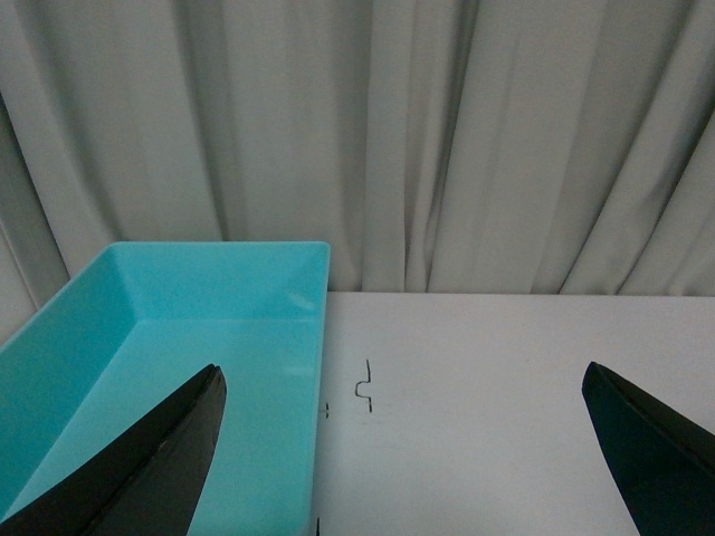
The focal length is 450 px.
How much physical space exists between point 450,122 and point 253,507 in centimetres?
40.0

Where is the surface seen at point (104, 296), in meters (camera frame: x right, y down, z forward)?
(-0.263, 0.023, 0.461)

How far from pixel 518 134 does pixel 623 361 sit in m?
0.27

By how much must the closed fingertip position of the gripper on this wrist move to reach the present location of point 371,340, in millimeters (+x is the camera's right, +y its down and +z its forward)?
(7, 52, 398)

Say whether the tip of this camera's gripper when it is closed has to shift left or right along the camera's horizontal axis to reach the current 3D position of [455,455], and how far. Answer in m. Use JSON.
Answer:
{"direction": "right", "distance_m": 0.074}

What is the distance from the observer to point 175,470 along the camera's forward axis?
7.8 centimetres

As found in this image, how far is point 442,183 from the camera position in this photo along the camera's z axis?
1.640 feet

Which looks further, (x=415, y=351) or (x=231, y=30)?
(x=415, y=351)

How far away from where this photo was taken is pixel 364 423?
0.40 metres

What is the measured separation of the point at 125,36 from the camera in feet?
1.34

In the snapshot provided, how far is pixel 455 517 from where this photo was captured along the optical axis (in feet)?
1.07

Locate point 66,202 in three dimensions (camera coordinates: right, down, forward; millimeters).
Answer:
(-329, -81, 500)

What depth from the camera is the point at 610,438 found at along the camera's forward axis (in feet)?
0.30

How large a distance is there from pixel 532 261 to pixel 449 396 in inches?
8.59

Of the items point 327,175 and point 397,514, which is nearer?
point 397,514

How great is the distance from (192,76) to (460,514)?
455mm

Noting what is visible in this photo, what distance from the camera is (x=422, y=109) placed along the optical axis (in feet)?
1.47

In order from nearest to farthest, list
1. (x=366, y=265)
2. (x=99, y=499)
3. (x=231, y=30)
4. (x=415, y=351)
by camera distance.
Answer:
(x=99, y=499)
(x=231, y=30)
(x=415, y=351)
(x=366, y=265)

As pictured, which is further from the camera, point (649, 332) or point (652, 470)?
point (649, 332)

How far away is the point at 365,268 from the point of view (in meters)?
0.56

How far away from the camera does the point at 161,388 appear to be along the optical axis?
0.43 m

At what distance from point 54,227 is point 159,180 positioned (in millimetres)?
155

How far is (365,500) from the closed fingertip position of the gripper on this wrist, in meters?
0.28

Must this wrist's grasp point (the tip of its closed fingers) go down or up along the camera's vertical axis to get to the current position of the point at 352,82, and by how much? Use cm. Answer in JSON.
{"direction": "up", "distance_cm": 21.3}

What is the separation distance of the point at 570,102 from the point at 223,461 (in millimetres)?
456

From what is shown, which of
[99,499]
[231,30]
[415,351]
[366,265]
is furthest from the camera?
[366,265]

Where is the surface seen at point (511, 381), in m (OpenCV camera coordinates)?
(0.155, 0.107, 0.447)
